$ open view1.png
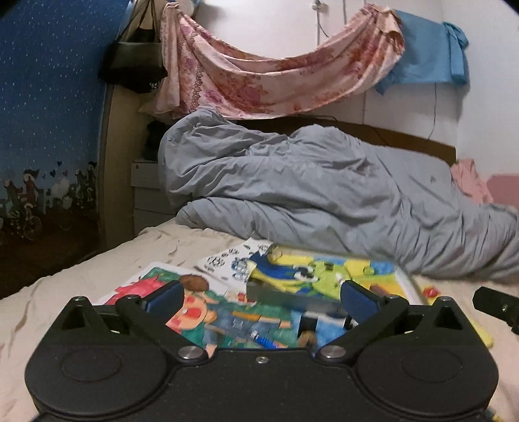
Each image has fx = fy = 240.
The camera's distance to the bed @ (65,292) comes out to 12.6 in.
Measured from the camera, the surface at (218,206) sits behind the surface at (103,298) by 17.8 in.
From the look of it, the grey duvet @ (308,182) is 27.8 in from the camera.
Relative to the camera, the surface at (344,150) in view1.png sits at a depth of 32.7 in.
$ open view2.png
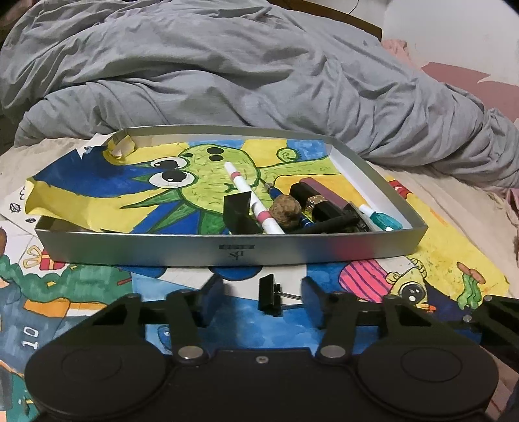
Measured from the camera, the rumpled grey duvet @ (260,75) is 14.4 in away.
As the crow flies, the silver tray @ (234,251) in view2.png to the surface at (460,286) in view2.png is 8.7 in.
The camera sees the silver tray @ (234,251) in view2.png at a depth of 6.5 in.
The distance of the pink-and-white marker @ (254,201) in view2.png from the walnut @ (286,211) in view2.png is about 1.5 in.
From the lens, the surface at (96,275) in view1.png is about 15.9 in away.
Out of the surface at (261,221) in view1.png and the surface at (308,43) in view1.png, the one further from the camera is the surface at (308,43) in view1.png.
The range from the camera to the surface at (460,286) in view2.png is 7.0 in.
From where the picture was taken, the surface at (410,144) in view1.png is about 48.4 in away.
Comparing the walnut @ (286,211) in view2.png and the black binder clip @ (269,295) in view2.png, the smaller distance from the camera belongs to the black binder clip.
